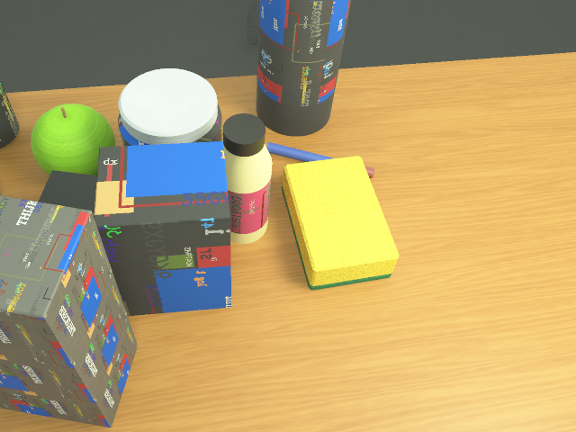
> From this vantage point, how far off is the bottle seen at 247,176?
Its depth is about 42.2 centimeters.
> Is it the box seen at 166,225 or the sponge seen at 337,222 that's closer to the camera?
That would be the box.
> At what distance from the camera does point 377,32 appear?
The camera is 208.8 centimeters from point 377,32.
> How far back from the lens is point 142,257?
38.0 centimeters, roughly.
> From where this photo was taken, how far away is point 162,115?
42.8 centimeters or so.
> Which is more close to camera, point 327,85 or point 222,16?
Going with point 327,85.
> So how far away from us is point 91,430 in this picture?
Roughly 39.4 centimeters from the viewpoint.
